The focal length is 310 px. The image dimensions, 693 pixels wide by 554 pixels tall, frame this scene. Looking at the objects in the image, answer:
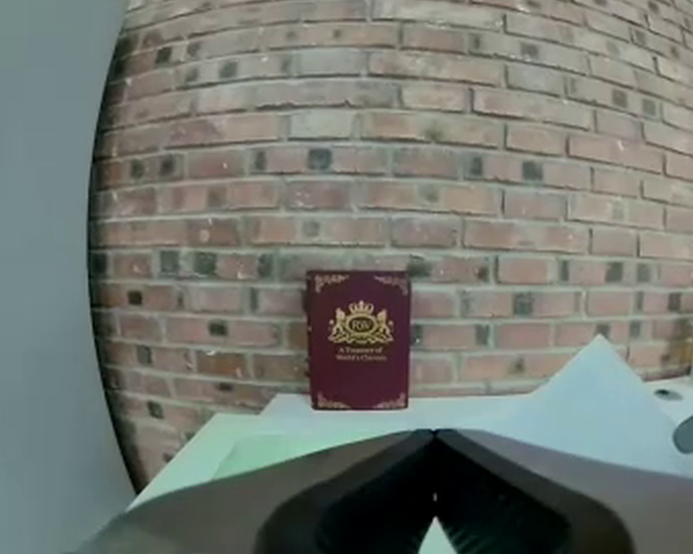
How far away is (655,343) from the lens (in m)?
0.43

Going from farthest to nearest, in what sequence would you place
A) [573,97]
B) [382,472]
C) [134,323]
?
1. [134,323]
2. [573,97]
3. [382,472]

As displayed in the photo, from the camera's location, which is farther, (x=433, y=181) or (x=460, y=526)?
(x=433, y=181)

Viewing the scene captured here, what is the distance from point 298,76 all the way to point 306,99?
5.0 centimetres

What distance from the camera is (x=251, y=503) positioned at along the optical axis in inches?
2.37

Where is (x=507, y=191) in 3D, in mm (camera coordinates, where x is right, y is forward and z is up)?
(263, 454, 144)

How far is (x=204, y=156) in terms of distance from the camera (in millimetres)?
530

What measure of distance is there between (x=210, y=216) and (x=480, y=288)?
482 millimetres

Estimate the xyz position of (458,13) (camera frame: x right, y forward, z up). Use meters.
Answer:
(0.176, 0.430, 0.482)

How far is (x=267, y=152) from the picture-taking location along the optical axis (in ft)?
1.68

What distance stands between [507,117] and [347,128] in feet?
0.90

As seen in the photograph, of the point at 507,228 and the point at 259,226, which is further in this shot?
the point at 259,226

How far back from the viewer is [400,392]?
46.7cm

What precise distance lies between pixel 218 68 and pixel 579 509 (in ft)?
2.29

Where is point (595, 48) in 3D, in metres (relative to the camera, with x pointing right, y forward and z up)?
(0.458, 0.388, 0.458)

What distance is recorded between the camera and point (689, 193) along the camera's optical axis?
381 millimetres

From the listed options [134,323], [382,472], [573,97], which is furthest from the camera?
[134,323]

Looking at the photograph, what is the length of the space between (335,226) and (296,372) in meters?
0.26

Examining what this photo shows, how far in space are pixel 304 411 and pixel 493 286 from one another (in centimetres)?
37.2

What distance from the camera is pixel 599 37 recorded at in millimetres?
382

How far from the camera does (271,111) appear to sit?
1.651ft

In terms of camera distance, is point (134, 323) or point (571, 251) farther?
point (134, 323)

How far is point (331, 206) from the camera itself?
1.652 feet
